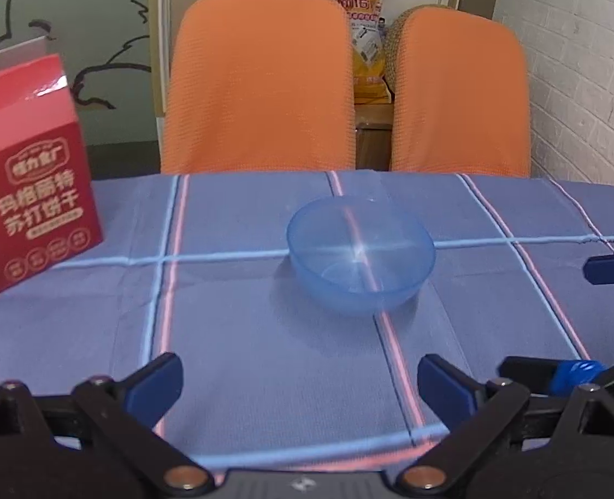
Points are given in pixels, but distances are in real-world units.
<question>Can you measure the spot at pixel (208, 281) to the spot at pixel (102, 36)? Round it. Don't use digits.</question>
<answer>One hundred seventeen centimetres.</answer>
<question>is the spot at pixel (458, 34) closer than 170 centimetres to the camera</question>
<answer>Yes.</answer>
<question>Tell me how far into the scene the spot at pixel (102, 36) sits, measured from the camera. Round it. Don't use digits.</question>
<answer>One hundred three centimetres.</answer>
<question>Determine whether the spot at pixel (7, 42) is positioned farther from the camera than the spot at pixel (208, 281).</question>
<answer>Yes.</answer>
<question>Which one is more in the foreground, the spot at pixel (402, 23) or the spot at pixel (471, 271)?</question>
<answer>The spot at pixel (471, 271).</answer>
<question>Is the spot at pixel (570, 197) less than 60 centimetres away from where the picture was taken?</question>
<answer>Yes.</answer>
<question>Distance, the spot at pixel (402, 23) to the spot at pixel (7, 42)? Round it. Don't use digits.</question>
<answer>One hundred twenty-two centimetres.</answer>
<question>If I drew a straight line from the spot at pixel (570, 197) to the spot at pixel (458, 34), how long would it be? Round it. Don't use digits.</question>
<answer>Fifty-two centimetres.</answer>
